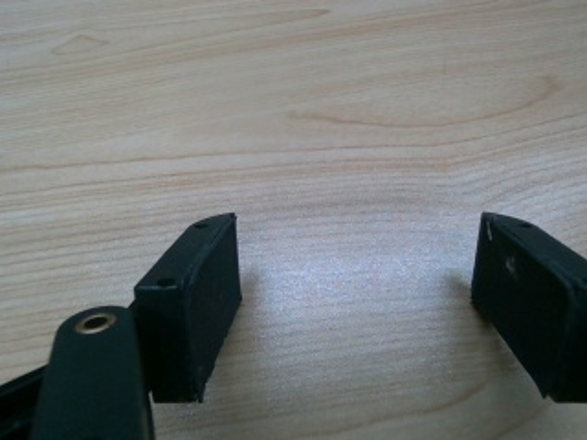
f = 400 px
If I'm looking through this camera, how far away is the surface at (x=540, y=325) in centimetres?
The depth is 6.9 cm.
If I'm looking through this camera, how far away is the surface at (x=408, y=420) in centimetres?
The depth is 9.1 cm.
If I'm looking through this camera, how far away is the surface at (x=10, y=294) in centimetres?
The depth is 11.2 cm.
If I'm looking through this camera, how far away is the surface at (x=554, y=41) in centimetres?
The depth is 15.1 cm.
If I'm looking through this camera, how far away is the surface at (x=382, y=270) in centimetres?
The depth is 10.9 cm.
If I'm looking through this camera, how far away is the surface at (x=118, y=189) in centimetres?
The depth is 12.8 cm.
